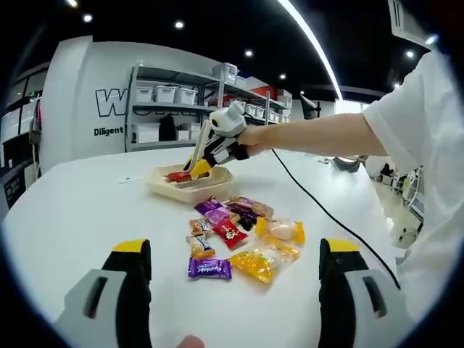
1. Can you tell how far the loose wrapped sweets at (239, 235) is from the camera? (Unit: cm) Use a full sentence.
Along the camera's viewing axis, the loose wrapped sweets at (239, 235) is 18.4 cm out.
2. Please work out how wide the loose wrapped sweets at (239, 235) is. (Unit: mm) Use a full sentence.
A grasp on the loose wrapped sweets at (239, 235) requires a jaw opening of about 24 mm.
